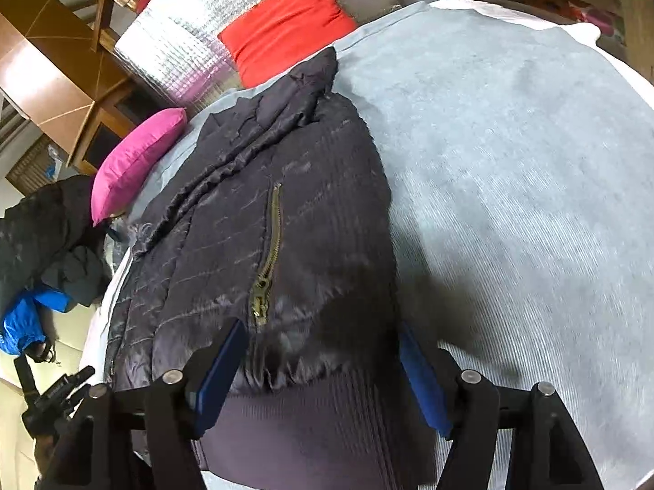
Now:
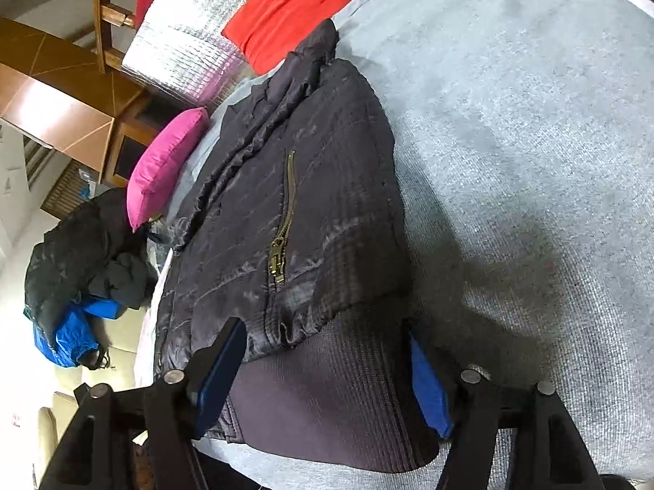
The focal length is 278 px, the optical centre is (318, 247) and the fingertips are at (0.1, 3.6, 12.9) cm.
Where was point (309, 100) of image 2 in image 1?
[302, 132]
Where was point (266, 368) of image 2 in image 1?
[242, 408]
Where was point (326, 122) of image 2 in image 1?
[323, 165]
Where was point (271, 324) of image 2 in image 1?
[252, 365]
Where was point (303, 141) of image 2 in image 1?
[292, 176]
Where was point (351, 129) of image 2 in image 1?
[353, 183]
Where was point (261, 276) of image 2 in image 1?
[239, 313]
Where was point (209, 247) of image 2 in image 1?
[177, 264]
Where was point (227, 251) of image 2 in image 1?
[199, 276]
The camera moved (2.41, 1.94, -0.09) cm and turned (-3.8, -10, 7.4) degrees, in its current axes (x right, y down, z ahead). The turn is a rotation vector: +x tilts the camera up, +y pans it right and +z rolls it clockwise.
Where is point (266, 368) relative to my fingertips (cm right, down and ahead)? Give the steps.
Match in image 1: (242, 408)
Lens distortion: too large to triangulate
Estimated depth ≈ 15.7 cm
Right of the camera ≈ -3.2 cm
Down from the camera ≈ 7.4 cm
From the fingertips = (right, down, depth) - fingertips = (-3.2, 7.4, 15.7) - (0.1, 3.6, 12.9) = (-3.3, 3.8, 2.8) cm
Would the fingertips close on that exact spot? no
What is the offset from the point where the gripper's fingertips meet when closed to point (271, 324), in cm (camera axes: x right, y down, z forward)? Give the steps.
Match in image 1: (252, 365)
Lens distortion: small
With the camera's turn undone = (252, 365) rotated by (3.8, 10, -7.4) degrees = (316, 346)
Disparity in x = 316 - 271 = 45 px
Pixels from centre = 316 - 318 = -2 px
Depth = (focal length * move right - pixels from centre * move ahead) / disparity = (278 * 2.41 - (-2) * (-0.09)) / 45 = (669.98 - 0.18) / 45 = 669.8 / 45 = 14.9 cm
Right of the camera ≈ -2.6 cm
Down from the camera ≈ 4.3 cm
From the fingertips = (right, down, depth) - fingertips = (-2.6, 4.3, 14.9) - (0.1, 3.6, 12.9) = (-2.7, 0.7, 2.0) cm
Would the fingertips close on that exact spot? no
